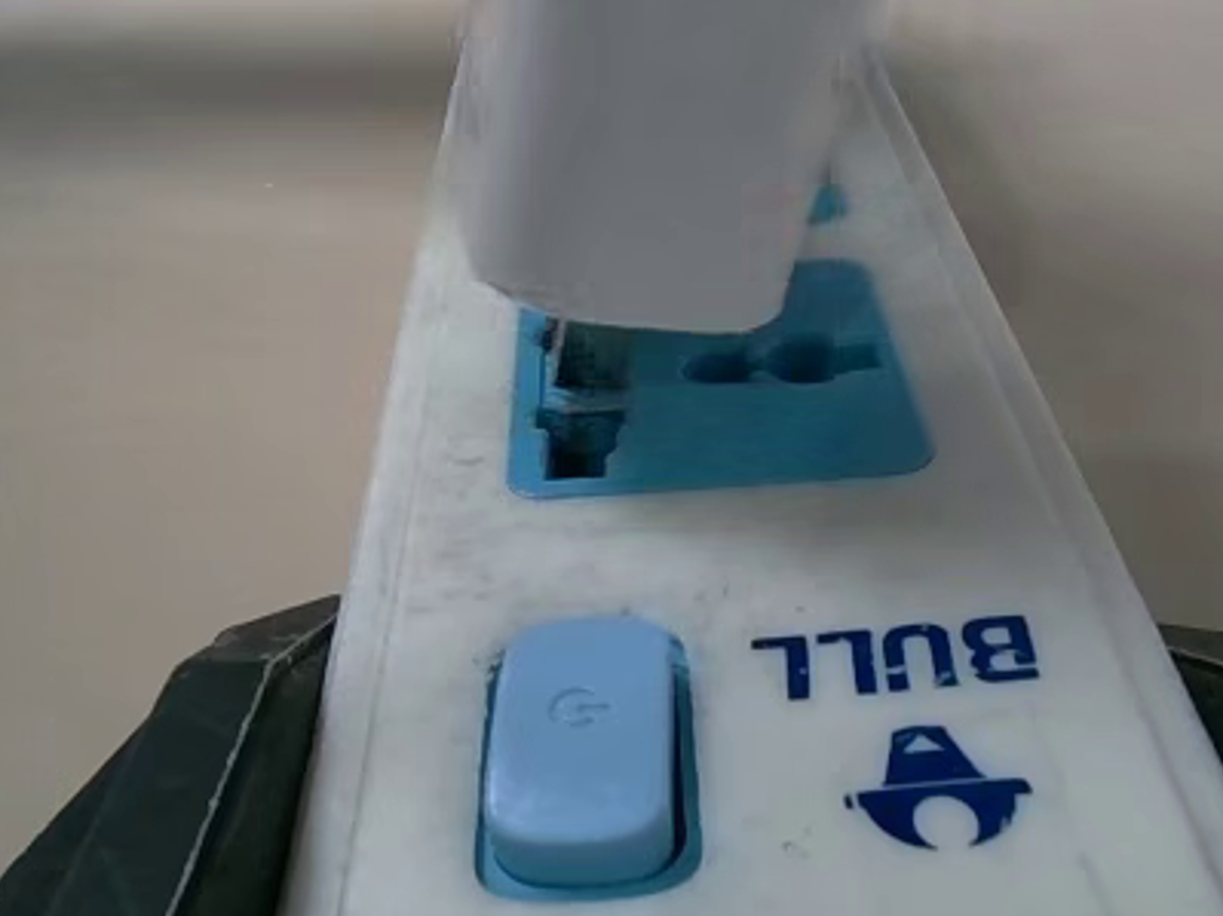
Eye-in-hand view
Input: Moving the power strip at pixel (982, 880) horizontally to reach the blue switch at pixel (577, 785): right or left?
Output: left
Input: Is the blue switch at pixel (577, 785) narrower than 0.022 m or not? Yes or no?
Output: yes
